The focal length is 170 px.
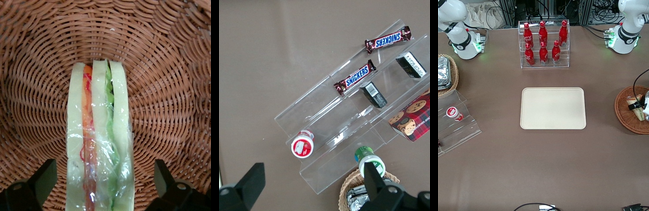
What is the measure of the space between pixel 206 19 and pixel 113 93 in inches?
3.49

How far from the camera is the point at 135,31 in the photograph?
0.523 ft

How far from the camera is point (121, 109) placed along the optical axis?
14.1cm

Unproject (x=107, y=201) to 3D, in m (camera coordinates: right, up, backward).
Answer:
(0.001, -0.065, -0.115)

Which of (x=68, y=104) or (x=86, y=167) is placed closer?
(x=86, y=167)

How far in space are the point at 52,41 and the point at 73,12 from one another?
36 millimetres

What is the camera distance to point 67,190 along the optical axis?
0.121 m

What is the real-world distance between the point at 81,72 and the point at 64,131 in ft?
0.287

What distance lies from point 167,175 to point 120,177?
3.4 centimetres

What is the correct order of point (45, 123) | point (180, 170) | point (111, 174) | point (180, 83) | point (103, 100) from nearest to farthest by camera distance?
point (111, 174) → point (103, 100) → point (180, 83) → point (180, 170) → point (45, 123)

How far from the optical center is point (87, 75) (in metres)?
0.152

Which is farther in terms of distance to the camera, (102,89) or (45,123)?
(45,123)

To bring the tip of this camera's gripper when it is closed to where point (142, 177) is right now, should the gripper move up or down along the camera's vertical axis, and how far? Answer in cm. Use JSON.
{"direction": "down", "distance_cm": 3.7}

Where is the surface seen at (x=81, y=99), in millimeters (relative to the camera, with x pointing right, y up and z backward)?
(-20, 5, -143)

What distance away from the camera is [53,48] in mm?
181

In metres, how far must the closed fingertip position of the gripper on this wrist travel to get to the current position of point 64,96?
0.086

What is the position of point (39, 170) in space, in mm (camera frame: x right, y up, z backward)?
(-49, -48, -129)

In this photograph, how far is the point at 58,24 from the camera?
0.554ft

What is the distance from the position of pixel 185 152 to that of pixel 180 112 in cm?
5.0

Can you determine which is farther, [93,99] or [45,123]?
[45,123]

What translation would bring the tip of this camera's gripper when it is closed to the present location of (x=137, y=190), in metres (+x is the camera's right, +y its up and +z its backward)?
(0.040, -0.055, -0.051)

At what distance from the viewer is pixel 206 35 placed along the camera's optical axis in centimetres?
12.5

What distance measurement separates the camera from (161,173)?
0.120 meters

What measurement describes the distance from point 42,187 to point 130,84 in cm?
11.9

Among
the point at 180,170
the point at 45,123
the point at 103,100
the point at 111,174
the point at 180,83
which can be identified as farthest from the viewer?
the point at 45,123

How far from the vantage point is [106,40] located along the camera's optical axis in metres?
0.168

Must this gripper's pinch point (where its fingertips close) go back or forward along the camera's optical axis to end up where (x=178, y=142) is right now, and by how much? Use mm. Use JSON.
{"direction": "forward", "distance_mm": 26}
